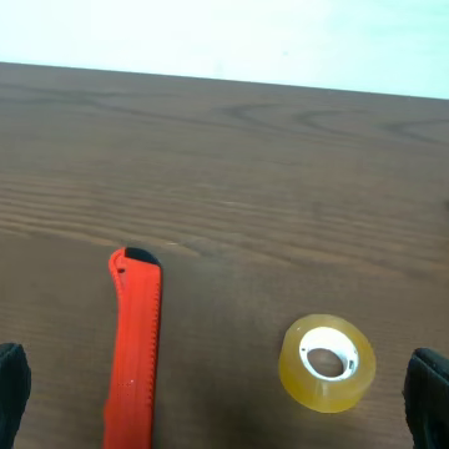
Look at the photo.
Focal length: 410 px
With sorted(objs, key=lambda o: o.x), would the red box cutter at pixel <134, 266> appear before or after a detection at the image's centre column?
Before.
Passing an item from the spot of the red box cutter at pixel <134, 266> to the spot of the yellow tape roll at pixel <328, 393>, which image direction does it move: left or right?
Right.
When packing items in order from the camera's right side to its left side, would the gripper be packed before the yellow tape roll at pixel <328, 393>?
No.
